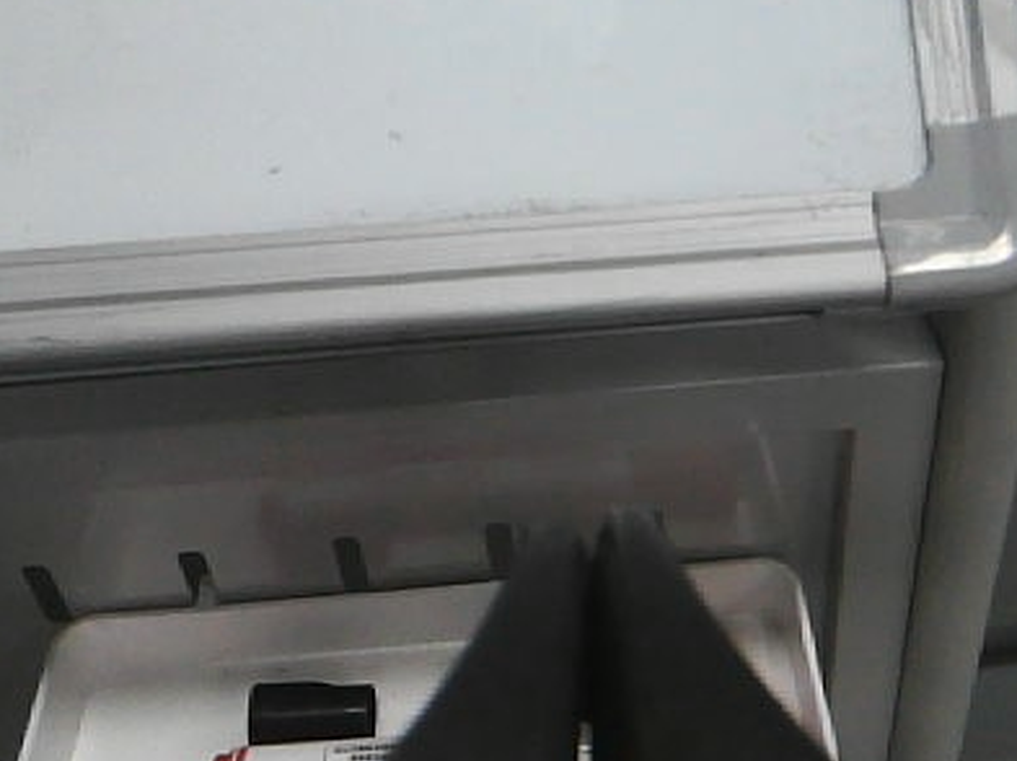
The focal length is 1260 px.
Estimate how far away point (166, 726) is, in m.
0.334
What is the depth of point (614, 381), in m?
0.283
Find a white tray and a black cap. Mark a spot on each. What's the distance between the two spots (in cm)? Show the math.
White tray: pixel (141, 697), depth ≈ 33.9 cm
Black cap: pixel (285, 710), depth ≈ 33.1 cm
Difference across the image ≈ 4.1 cm
Depth difference = 33.9 − 33.1 = 0.8 cm
Total distance = √(difference across the image² + depth difference²) = √(4.1² + 0.8²) = 4.2 cm
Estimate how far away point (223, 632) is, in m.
0.345
